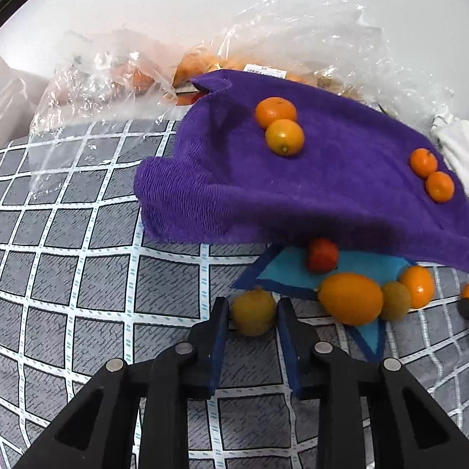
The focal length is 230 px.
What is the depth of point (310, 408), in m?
0.103
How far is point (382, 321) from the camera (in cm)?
14.0
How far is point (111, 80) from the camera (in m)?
0.165
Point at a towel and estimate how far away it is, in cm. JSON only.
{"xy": [312, 188], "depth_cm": 18.0}
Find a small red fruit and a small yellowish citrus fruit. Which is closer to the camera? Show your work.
Small red fruit: pixel (322, 254), depth ≈ 13.4 cm
Small yellowish citrus fruit: pixel (254, 312), depth ≈ 11.0 cm
Depths: 11.0 < 13.4
Closer to the camera: small yellowish citrus fruit
